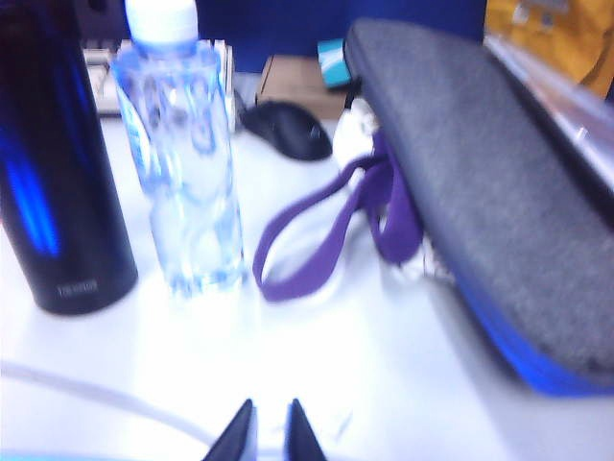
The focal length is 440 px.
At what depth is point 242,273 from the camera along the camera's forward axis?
311 millimetres

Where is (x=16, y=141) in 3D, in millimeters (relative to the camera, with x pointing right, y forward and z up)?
(-137, 203, 41)

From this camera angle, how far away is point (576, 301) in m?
0.217

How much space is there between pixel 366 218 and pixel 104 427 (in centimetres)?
24.8

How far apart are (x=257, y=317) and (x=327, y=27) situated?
51.1 cm

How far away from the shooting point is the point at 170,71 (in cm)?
20.4

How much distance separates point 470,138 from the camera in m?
0.323

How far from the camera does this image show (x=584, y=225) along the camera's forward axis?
0.857 ft

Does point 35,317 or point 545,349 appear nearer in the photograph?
point 545,349

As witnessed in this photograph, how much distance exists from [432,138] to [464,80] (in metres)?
0.103

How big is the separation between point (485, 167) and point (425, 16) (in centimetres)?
43.5

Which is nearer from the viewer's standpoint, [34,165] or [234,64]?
[34,165]

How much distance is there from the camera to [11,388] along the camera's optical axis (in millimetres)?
235

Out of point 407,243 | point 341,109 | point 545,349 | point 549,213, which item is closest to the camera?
point 545,349

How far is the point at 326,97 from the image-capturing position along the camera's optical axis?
1.788 ft

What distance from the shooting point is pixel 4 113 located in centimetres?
19.5

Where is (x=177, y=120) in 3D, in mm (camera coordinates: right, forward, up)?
(-66, 215, 53)
